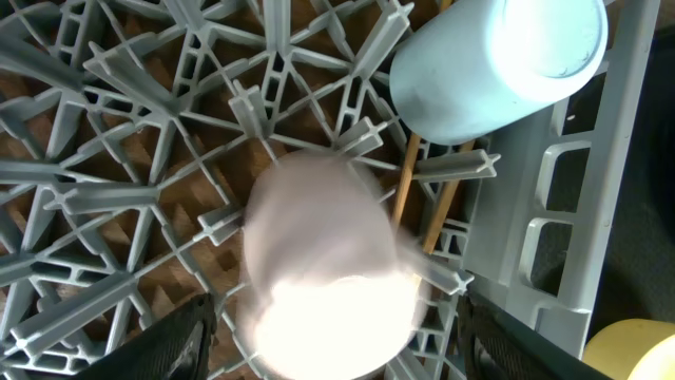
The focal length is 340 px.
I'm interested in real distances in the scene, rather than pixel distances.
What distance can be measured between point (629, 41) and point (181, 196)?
0.817ft

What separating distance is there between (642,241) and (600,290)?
5.3cm

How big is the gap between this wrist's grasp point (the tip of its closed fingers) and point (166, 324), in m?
0.042

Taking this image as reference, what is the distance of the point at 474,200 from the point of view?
23.3 centimetres

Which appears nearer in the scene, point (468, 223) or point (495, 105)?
point (495, 105)

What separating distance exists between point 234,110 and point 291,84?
0.274ft

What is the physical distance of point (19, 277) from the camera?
0.185 metres

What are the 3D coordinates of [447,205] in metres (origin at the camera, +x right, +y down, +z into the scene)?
(0.070, 0.009, 0.219)

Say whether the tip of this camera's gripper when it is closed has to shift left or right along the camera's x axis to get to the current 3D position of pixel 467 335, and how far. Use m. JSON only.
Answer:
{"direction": "right", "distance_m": 0.035}

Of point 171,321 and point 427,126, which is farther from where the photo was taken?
point 427,126

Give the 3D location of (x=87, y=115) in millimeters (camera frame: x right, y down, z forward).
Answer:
(-144, -43, 194)

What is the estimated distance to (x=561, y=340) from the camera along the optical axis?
6.07 inches

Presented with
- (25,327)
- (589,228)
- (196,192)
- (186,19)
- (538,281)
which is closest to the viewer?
(25,327)

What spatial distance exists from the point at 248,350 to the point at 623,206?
11.64 inches

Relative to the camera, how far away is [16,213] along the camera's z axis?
0.191 metres

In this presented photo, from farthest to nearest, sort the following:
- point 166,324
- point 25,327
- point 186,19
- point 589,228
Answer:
point 186,19 → point 589,228 → point 25,327 → point 166,324

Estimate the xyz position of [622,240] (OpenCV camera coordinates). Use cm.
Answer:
(22.2, 3.8, 26.4)

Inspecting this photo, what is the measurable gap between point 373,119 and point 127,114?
0.150m

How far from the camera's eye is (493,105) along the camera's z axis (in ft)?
0.490

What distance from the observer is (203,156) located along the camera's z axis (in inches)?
7.85

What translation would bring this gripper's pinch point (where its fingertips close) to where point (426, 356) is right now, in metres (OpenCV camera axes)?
(0.060, 0.076, 0.131)

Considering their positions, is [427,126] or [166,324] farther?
[427,126]

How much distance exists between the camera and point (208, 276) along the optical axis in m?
0.221

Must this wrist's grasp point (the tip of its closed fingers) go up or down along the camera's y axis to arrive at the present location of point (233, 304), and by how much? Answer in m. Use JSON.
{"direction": "down", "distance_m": 0.039}

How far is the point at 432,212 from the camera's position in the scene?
22.4 cm

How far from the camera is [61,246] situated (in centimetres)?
19.2
